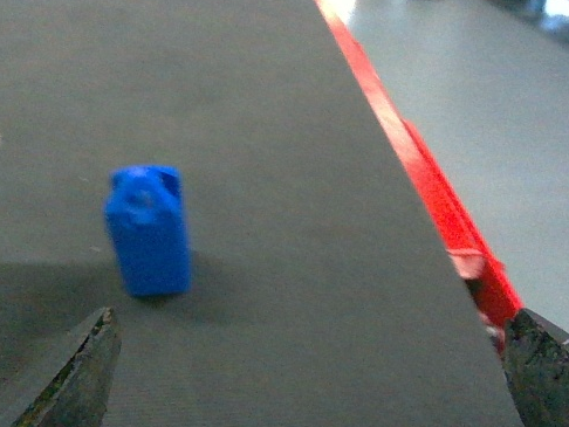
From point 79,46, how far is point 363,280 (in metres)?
0.593

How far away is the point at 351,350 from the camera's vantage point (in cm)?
30.9

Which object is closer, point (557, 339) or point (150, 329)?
point (557, 339)

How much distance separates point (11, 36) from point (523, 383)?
85.1 cm

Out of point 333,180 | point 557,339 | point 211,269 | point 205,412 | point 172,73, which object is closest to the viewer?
point 557,339

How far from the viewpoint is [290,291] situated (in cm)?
34.5

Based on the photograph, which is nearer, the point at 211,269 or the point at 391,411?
the point at 391,411

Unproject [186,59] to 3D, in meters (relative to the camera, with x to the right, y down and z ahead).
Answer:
(-0.144, -0.228, 0.686)

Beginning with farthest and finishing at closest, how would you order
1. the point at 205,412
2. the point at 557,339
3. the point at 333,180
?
the point at 333,180 > the point at 205,412 > the point at 557,339

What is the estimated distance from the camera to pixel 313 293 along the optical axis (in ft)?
1.133

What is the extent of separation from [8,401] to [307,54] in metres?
0.712

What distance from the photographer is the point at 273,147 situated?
503 millimetres

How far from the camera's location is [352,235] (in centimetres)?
39.9

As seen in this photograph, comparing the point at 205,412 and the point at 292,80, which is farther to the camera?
the point at 292,80

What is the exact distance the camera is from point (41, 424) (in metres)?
0.068

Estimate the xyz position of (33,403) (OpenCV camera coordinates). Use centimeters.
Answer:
(-3.8, 2.9, 6.9)

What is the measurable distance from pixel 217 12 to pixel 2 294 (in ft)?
2.260

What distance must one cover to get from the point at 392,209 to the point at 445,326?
0.427 ft

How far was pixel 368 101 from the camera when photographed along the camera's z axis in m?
0.608

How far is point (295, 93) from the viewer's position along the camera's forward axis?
0.615m

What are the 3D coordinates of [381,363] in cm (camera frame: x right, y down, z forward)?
(6.2, 9.7, 30.3)

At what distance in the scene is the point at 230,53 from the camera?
0.711m

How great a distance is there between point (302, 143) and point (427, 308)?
0.793 ft
